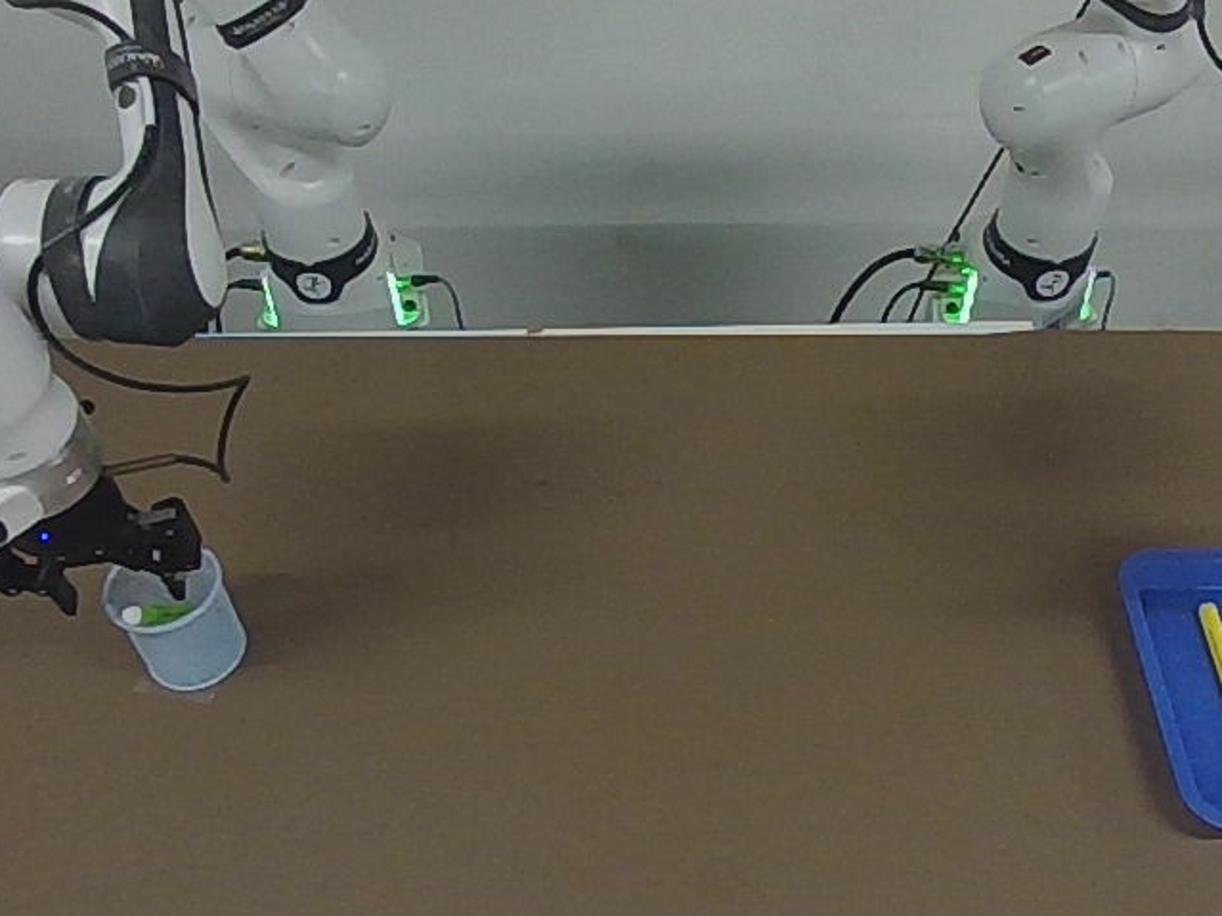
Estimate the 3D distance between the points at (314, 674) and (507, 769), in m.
0.193
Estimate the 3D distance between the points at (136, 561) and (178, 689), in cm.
18.2
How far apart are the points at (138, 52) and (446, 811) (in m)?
0.569
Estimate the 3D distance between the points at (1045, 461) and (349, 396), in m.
0.696
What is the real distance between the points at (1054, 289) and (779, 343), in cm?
33.8
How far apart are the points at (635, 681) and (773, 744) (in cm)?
12.9
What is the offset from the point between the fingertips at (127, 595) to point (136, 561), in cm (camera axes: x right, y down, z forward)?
3.8, -2.7, -6.5
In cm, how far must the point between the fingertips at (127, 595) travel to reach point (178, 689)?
11.3
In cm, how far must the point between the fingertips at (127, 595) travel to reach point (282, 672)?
14.5
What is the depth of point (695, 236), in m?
1.939
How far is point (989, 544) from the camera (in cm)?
109.8
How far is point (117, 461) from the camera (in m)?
1.133
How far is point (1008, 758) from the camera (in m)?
0.968
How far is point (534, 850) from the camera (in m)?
0.918
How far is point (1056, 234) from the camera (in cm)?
126.6
